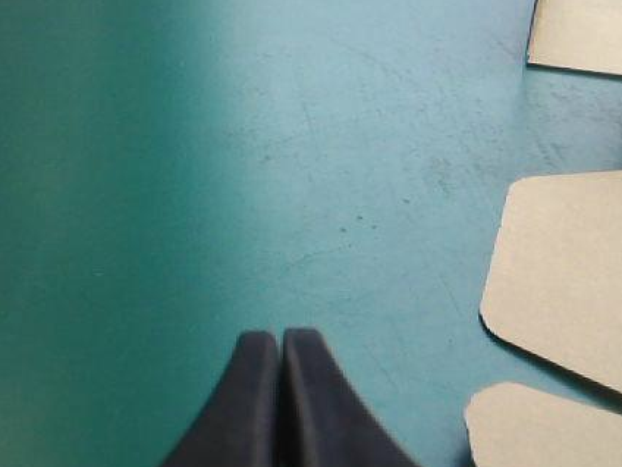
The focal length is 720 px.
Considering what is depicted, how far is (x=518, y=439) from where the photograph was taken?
300 millimetres

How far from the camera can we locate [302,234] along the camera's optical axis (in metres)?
0.392

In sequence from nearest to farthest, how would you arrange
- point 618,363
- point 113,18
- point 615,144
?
1. point 618,363
2. point 615,144
3. point 113,18

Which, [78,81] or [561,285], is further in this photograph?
[78,81]

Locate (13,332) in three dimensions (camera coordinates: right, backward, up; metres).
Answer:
(-0.143, -0.348, -0.048)

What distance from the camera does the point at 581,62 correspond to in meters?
0.513

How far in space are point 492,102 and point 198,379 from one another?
0.906ft

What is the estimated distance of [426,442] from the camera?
0.300m

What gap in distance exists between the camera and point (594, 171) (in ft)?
1.395

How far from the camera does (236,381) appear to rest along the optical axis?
9.8cm

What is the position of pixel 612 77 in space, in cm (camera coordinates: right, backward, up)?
(20.3, -49.9, 10.6)

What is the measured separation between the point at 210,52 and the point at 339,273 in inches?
10.02

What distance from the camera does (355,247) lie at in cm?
38.4

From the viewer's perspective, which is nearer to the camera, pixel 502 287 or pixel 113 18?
pixel 502 287

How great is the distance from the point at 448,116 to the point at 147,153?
0.637 feet

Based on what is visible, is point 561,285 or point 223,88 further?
point 223,88

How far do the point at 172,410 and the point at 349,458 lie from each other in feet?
0.809

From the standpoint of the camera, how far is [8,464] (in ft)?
0.974

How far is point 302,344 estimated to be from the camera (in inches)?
4.36

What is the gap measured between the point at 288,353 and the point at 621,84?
1.486 ft

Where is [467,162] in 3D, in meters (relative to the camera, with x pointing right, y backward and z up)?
(0.092, -0.435, 0.043)

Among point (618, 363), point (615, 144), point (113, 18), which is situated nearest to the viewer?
point (618, 363)

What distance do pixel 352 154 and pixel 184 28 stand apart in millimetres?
219
